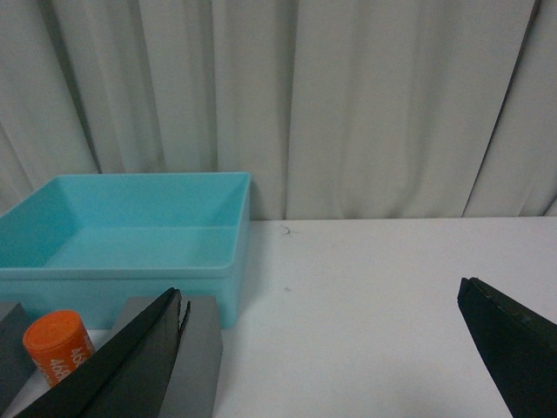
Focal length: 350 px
Would a gripper starting at the left edge of the image have more or less risk of hitting the box seen at 122,292 than one at the right edge?
A: more B: less

A

Passing an item from the spot of the square cube seen at 199,347 to the spot of the cylinder seen at 58,346, which image direction does it move: right or left?
A: left B: right

A

Would the square cube seen at 199,347 survive a crop that discards everything to the left of the gripper?
A: no B: yes

A

If the photo were mistakenly rotated 180 degrees and then flipped top-to-bottom, which side of centre would the cylinder seen at 58,346 be on, right or left?
A: left B: right

B

